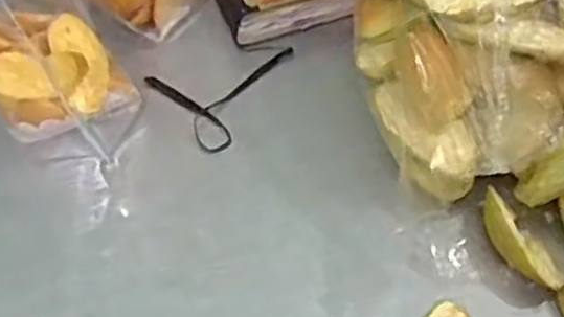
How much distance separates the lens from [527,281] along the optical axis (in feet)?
1.75

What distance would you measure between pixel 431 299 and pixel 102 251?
241 mm

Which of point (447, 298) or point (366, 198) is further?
point (366, 198)

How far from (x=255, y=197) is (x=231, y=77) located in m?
0.12

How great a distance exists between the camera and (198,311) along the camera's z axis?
21.68 inches

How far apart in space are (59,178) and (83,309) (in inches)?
4.62

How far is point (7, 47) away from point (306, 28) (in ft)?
0.81

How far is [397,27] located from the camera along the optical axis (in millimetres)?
558

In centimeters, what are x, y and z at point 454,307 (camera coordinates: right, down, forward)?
(11.5, 9.9, 51.9)

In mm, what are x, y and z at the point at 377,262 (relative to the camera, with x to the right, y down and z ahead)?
(67, 73, 549)

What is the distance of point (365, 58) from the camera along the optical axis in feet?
1.84

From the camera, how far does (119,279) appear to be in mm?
567

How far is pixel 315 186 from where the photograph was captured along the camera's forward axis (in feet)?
1.95

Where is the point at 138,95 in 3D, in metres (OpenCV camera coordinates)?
(-0.117, -0.051, 0.648)

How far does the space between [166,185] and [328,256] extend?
0.14 m

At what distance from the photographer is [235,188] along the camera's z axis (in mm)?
604

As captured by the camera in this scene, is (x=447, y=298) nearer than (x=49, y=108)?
Yes

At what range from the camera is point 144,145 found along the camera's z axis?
2.077 feet

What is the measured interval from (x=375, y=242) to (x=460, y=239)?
0.06 meters

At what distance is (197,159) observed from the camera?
622 mm
